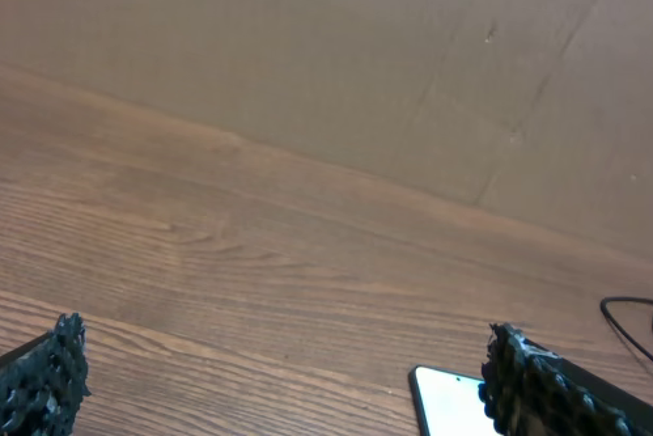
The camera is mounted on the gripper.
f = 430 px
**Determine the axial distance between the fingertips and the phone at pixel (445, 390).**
14.8 cm

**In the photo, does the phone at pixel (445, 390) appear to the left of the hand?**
no

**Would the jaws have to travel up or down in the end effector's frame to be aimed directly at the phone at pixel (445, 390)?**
down

